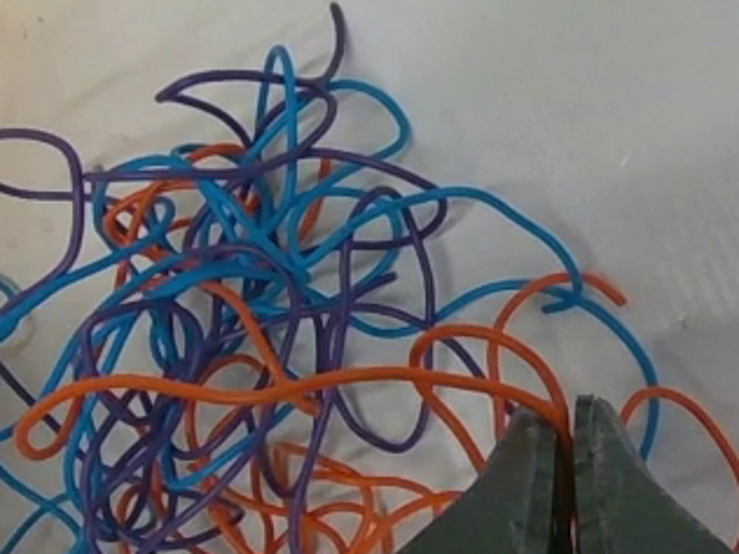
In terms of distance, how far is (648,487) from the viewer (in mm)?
101

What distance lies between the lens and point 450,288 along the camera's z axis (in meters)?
0.210

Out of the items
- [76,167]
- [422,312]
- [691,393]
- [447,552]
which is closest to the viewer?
[447,552]

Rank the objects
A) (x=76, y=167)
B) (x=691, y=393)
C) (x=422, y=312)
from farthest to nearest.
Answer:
1. (x=76, y=167)
2. (x=422, y=312)
3. (x=691, y=393)

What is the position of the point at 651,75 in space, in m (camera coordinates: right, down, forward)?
(0.054, -0.039, 0.188)

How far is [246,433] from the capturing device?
224mm

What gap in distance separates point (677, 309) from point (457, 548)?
11.1cm

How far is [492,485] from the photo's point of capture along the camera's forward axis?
106 millimetres

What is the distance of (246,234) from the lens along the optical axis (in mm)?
220

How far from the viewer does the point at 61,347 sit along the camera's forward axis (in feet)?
0.860

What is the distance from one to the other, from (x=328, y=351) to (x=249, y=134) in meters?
0.053

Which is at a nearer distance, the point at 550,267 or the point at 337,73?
the point at 550,267

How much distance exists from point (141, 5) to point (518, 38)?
0.310ft

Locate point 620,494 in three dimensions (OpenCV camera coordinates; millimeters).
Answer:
(25, 22, 99)

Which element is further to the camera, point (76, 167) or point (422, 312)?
point (76, 167)

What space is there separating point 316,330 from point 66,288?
0.247 feet

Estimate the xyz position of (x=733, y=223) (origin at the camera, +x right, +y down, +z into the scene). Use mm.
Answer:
(67, -10, 180)

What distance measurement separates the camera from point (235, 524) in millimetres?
228

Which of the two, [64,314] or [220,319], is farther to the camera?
[64,314]

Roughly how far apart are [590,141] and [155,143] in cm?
10.5

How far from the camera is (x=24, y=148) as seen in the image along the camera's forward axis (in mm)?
267

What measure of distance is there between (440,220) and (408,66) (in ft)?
0.109

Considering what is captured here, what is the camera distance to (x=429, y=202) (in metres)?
0.210
